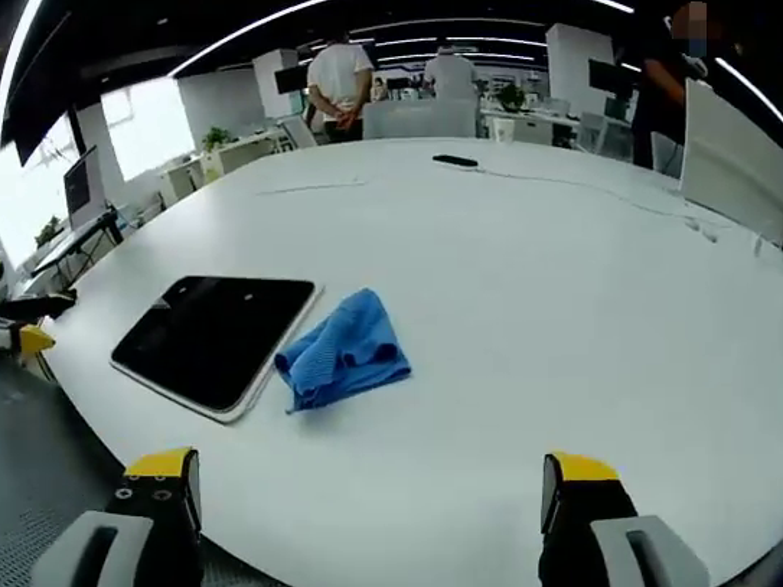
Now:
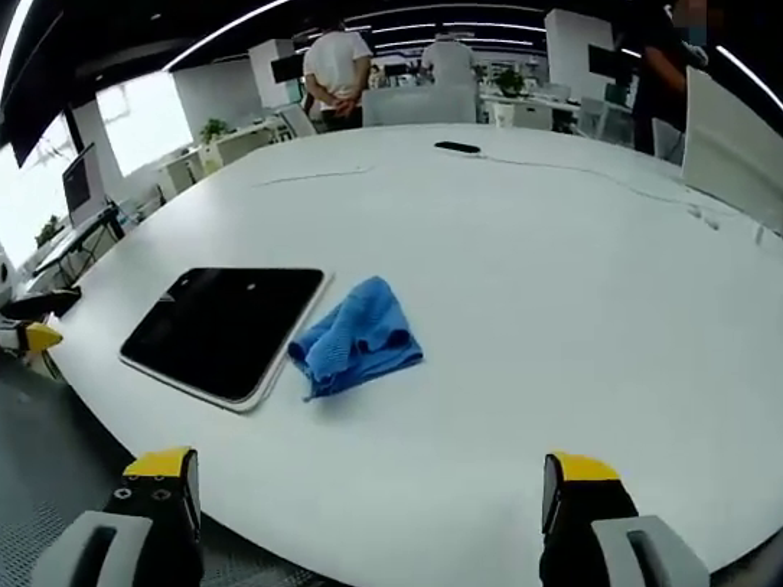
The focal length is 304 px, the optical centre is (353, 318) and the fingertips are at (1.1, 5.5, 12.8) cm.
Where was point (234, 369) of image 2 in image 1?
[222, 379]
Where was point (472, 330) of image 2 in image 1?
[462, 344]
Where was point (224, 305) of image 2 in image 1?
[220, 313]
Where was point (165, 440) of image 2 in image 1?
[155, 446]
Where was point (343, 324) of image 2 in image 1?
[329, 337]
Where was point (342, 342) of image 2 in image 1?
[327, 355]
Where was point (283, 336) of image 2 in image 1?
[271, 347]
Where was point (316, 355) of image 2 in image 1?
[300, 368]
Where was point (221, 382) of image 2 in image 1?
[208, 392]
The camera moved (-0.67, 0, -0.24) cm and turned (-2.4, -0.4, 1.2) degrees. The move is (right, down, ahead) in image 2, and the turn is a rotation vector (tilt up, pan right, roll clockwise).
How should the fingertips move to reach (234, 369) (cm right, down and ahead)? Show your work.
Same point in image 1: (222, 379)
Lens distortion: small
Corrected for the turn = (222, 379) rotated by (2.4, 0.4, -1.2) degrees = (227, 368)
Parallax in x = 227 - 234 = -7 px, too small to triangulate
Depth ~ 22.7 cm
Right of the camera ~ -9.5 cm
Down from the camera ~ 4.1 cm
From the fingertips = (right, down, depth) - fingertips = (-9.5, 4.1, 22.7) - (1.1, 5.5, 12.8) = (-10.6, -1.4, 9.9) cm
Would closing now pinch that exact spot? no
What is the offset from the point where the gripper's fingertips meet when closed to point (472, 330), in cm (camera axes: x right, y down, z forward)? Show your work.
Same point in image 1: (462, 344)
Lens distortion: small
Corrected for the turn = (462, 344) rotated by (2.4, 0.4, -1.2) degrees = (465, 329)
Parallax in x = 465 - 472 = -7 px, too small to triangulate
Depth ~ 21.8 cm
Right of the camera ~ 9.0 cm
Down from the camera ~ 0.9 cm
From the fingertips = (right, down, depth) - fingertips = (9.0, 0.9, 21.8) - (1.1, 5.5, 12.8) = (7.9, -4.6, 9.0) cm
Would closing now pinch that exact spot? no
